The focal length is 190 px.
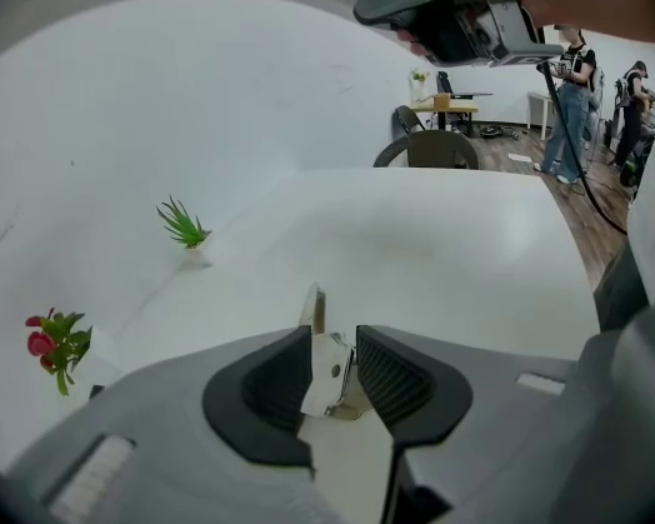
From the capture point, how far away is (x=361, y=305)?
0.634ft

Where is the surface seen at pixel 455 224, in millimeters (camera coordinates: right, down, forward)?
(176, -48, 224)

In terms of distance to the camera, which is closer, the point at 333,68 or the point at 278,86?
the point at 278,86

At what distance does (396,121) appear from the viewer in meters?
1.117

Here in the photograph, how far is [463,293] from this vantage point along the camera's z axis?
0.166 meters

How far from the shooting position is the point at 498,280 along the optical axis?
0.519ft

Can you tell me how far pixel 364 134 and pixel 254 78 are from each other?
2.054ft

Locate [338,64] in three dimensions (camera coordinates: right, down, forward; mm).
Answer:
(36, -806, 527)

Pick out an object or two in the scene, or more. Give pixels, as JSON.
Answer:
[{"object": "metal clip", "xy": [325, 373]}]

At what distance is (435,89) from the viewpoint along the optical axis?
87.26 inches

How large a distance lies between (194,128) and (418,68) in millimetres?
2220

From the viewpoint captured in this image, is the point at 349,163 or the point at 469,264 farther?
the point at 349,163

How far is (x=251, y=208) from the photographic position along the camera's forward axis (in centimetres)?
43.3

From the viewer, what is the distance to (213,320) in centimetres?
23.0

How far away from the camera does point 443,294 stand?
173 millimetres

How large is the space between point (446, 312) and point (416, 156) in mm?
1049

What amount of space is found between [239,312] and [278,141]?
45.3cm

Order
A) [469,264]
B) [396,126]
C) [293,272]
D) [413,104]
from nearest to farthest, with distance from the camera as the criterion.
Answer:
[469,264] < [293,272] < [396,126] < [413,104]
